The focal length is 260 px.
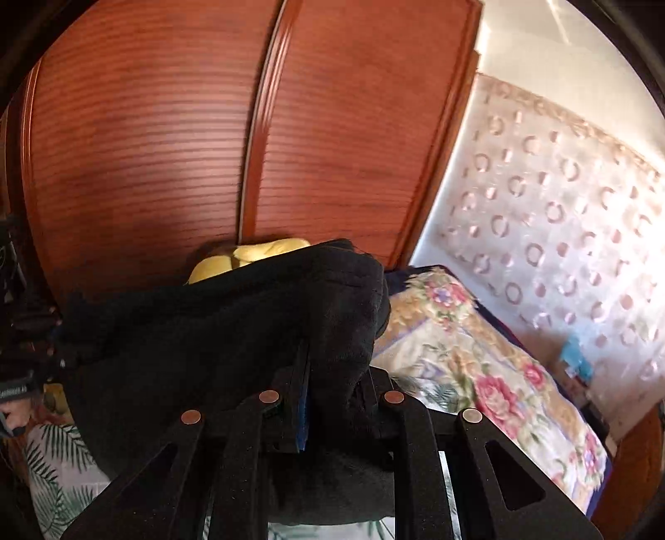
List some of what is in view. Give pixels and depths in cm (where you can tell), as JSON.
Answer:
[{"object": "garment", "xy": [216, 332]}, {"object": "floral quilt", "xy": [498, 374], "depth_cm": 76.7}, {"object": "red-brown slatted wardrobe", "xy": [208, 146], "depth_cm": 44.7}]

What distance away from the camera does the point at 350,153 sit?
706 millimetres

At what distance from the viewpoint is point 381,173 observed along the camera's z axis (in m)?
0.819

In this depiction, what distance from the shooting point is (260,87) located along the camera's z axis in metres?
0.429

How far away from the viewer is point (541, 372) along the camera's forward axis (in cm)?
81.3

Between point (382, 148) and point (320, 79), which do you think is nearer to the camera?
point (320, 79)

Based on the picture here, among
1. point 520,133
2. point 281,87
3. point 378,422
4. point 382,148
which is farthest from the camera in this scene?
point 520,133

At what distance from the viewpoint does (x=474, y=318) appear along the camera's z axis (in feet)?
3.282

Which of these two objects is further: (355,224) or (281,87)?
(355,224)

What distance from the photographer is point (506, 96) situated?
1.162m

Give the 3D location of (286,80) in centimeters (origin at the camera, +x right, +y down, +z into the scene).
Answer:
(-10.0, -47.7, 46.3)

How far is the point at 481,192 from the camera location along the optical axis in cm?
156.7

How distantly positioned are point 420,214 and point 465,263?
38.92 inches

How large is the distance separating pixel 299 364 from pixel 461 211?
2.018 meters

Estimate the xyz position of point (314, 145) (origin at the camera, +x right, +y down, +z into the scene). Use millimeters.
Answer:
(-40, -378, 629)

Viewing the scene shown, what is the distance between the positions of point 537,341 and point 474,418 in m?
1.949

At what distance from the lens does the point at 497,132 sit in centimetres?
132.6

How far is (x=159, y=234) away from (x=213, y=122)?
270 millimetres
